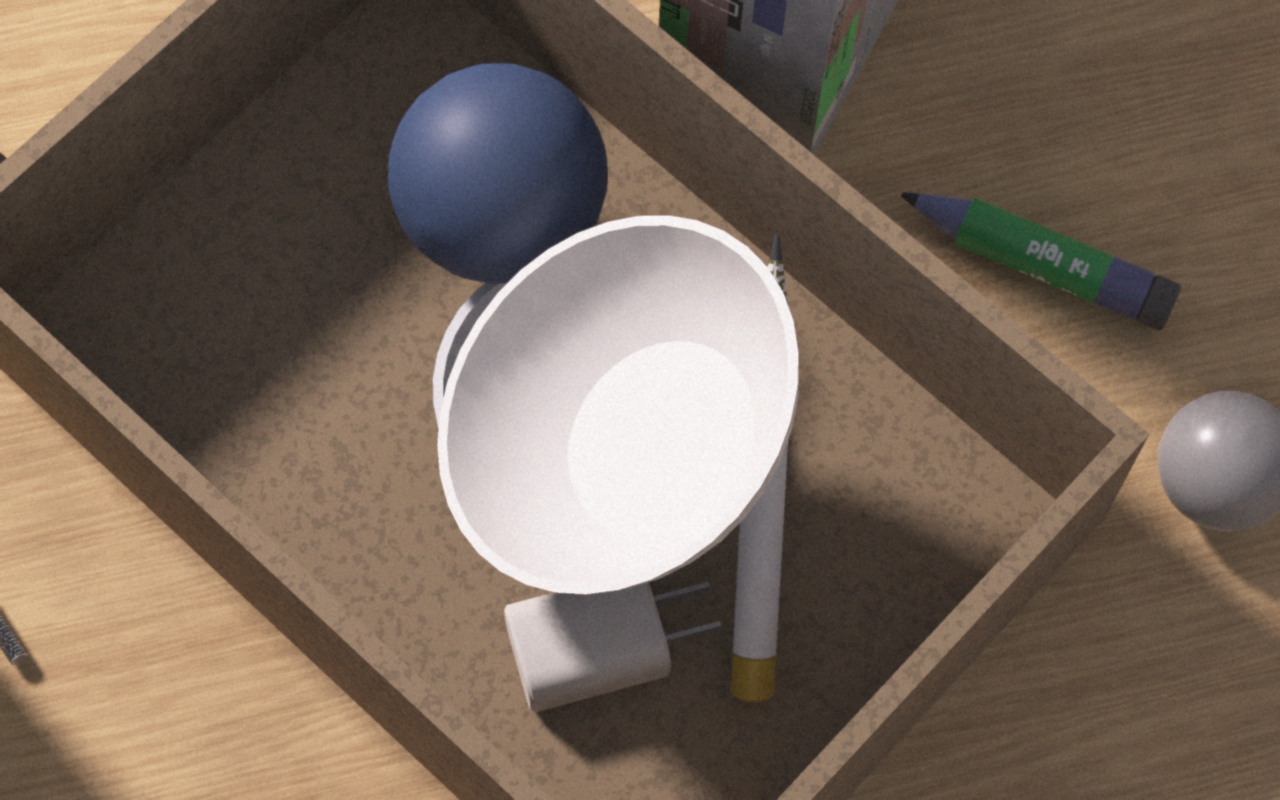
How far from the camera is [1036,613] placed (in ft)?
2.831

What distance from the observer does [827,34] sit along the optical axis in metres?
0.835

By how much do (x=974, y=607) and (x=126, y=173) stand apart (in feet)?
0.984

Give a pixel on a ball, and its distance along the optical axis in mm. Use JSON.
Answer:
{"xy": [496, 170], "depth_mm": 824}

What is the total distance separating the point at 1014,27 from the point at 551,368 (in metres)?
0.211

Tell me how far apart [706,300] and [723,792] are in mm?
146

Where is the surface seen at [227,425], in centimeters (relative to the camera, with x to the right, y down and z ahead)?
(-12.8, 0.8, 87.7)

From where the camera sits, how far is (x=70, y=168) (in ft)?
2.788

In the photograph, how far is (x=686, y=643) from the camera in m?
0.855

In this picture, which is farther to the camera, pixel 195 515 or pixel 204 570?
pixel 204 570

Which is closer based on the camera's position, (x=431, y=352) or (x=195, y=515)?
(x=195, y=515)

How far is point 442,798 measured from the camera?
0.839 meters

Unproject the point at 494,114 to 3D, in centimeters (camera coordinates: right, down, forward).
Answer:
(-4.3, -8.4, 82.8)

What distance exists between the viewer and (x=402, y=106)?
0.918 m

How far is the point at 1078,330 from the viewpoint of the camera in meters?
0.897

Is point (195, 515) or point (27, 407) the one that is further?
point (27, 407)

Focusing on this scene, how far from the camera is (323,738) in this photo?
845mm

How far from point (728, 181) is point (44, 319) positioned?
21.9 cm
